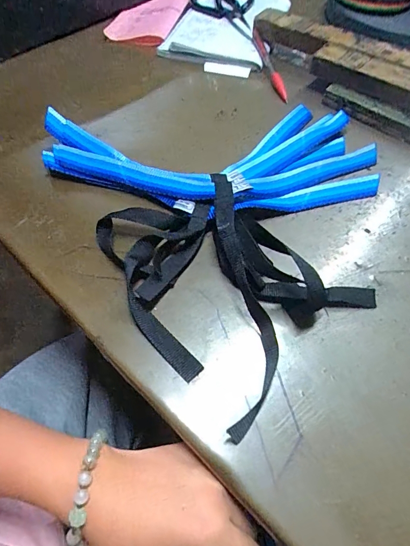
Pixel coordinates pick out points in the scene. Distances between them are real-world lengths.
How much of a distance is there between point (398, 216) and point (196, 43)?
39.4 cm

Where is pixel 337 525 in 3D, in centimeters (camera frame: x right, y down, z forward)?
(7.9, 15.1, 21.2)

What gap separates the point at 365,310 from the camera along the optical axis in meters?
0.290

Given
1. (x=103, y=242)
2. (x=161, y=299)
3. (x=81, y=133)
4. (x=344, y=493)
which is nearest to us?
(x=344, y=493)

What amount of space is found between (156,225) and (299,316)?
5.86 inches

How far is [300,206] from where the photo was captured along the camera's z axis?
35.0 centimetres

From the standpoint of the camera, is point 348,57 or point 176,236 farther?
point 348,57

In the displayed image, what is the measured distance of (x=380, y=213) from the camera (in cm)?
34.5

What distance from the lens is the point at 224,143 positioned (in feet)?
1.675

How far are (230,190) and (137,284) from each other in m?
0.124

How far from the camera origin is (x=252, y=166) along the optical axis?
0.366 metres

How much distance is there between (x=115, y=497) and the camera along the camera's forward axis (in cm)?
21.7

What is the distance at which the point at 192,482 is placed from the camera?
22.9cm

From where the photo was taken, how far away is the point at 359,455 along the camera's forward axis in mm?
233

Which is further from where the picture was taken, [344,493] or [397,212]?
[397,212]

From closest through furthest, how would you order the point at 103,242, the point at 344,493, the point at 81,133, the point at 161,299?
the point at 344,493 → the point at 161,299 → the point at 103,242 → the point at 81,133

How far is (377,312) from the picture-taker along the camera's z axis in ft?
0.949

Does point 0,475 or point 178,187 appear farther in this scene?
point 178,187

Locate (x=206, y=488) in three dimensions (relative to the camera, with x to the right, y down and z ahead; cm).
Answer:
(0.1, 13.8, 22.7)

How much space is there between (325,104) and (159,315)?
1.126 ft

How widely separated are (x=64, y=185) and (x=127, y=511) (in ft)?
0.993

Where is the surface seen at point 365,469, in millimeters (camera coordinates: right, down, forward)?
(103, 127, 229)

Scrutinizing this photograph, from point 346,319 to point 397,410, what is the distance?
0.072m
